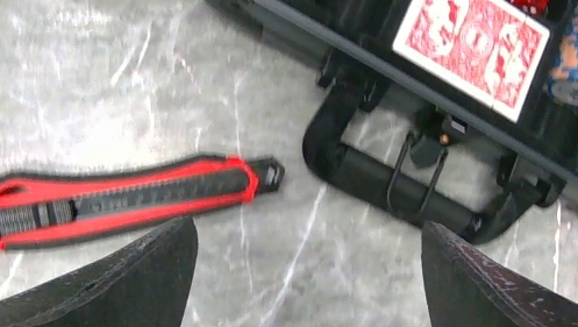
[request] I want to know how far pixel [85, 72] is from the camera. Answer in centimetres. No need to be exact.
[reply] 28 centimetres, roughly.
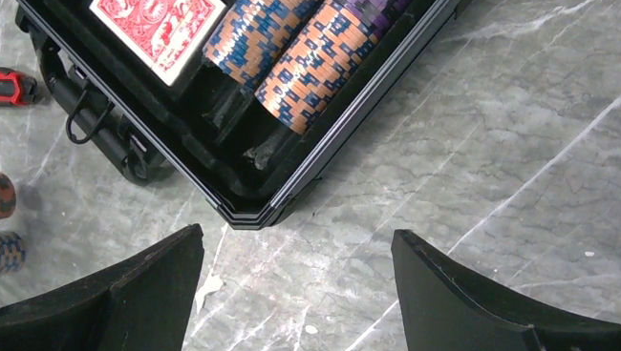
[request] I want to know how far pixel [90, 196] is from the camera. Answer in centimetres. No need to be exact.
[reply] 34 centimetres, roughly.
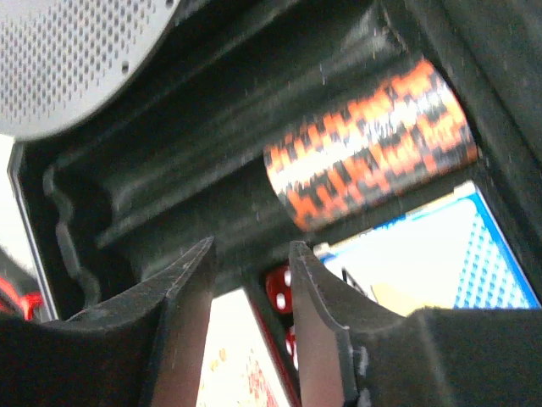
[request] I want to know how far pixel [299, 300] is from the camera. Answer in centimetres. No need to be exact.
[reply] 11 centimetres, roughly.
